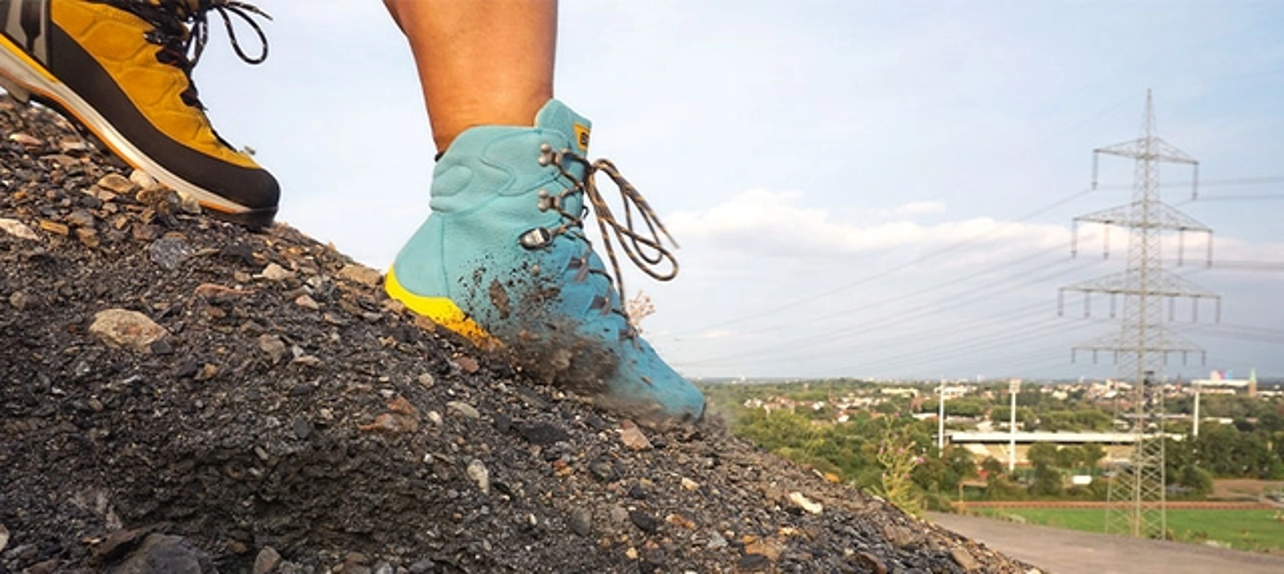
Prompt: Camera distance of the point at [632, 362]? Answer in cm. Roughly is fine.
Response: 99

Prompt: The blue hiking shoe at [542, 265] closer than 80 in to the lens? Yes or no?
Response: Yes.

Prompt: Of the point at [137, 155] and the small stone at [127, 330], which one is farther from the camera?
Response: point at [137, 155]

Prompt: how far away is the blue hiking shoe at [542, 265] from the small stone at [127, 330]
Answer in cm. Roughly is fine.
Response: 34

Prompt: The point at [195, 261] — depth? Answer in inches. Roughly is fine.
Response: 34

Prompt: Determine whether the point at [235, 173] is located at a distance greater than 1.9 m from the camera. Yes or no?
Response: No.

